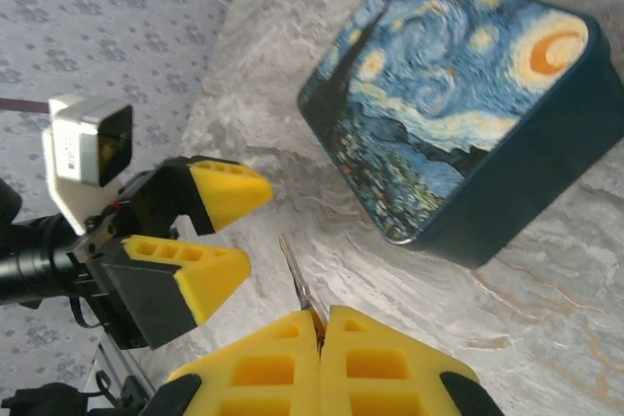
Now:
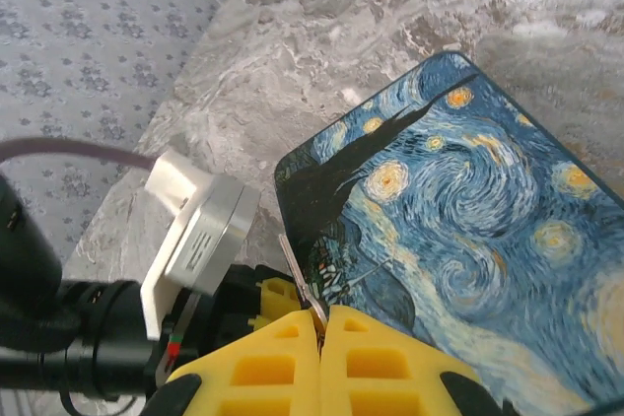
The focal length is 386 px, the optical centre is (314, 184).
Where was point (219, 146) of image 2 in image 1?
[249, 119]
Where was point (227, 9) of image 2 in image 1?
[234, 8]
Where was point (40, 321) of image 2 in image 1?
moved
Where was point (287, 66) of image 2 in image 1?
[293, 36]
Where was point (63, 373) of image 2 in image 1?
moved
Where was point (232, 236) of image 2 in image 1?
moved
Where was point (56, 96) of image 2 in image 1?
hidden
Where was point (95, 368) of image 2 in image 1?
moved
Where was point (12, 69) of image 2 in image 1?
hidden
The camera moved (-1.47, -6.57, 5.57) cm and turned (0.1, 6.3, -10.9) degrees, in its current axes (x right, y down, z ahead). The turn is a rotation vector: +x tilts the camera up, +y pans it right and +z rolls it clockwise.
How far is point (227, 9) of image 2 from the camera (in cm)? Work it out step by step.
Same point in image 1: (234, 8)
Lens distortion: small
With the camera's turn undone = (234, 8) rotated by (-0.1, -6.3, 10.9) degrees = (225, -12)
Shift in y = -12 − 9 = -21 px
Pixels from centre = -12 − 184 = -196 px
Depth = (focal length × move down − pixels from centre × move ahead) ÷ shift = (386 × (-6.57) − (-196) × 5.57) ÷ (-21) = (-2536.02 − (-1091.72)) ÷ (-21) = -1444.3 ÷ (-21) = 68.8 cm
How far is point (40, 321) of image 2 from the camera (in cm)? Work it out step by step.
Same point in image 1: it moved, so can't triangulate
Depth by eye ≈ 17.5 cm
